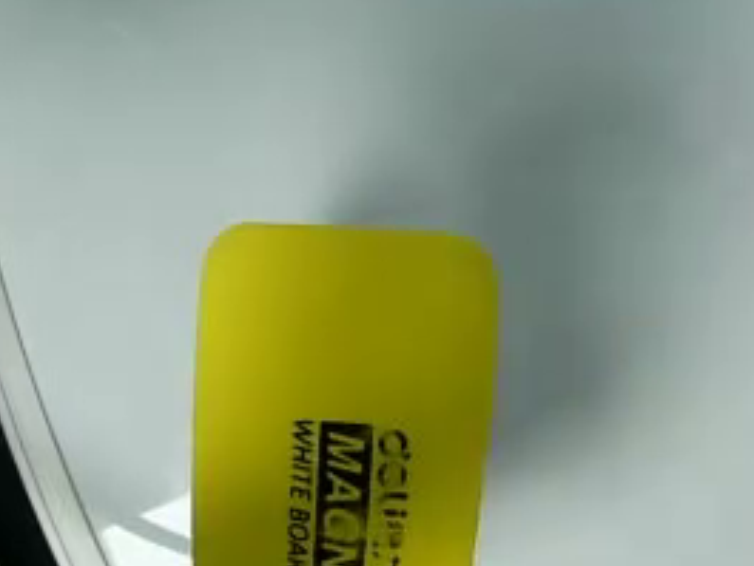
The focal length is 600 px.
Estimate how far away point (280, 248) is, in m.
0.089
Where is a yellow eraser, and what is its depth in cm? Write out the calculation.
Pixel: (345, 339)
Edges: (195, 507), (477, 520)
Size in pixels = sqrt((477 - 195)^2 + (520 - 507)^2) = 282 px
Actual size ≈ 4.3 cm
Depth = focal length * actual size / size in pixels = 600 * 4.3 / 282 = 9.1 cm
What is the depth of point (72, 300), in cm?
18.0
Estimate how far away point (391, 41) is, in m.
0.182
